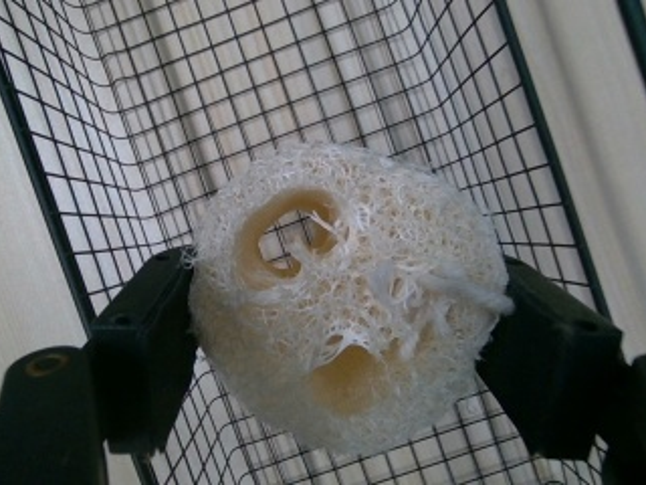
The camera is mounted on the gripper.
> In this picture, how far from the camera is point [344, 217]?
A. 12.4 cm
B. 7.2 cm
B.
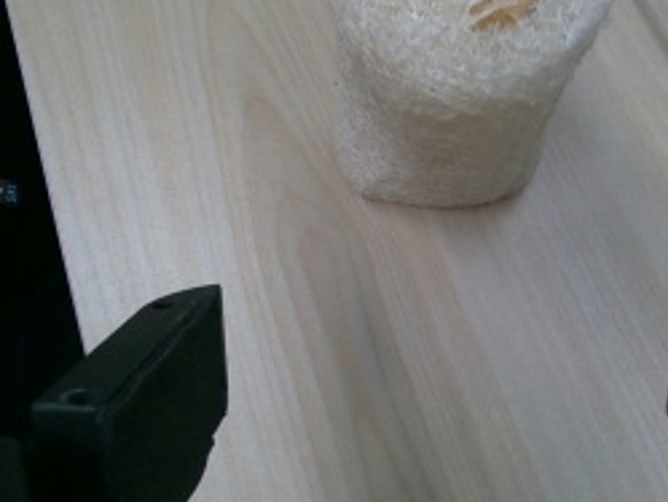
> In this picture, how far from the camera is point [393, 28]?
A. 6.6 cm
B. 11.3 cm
B.
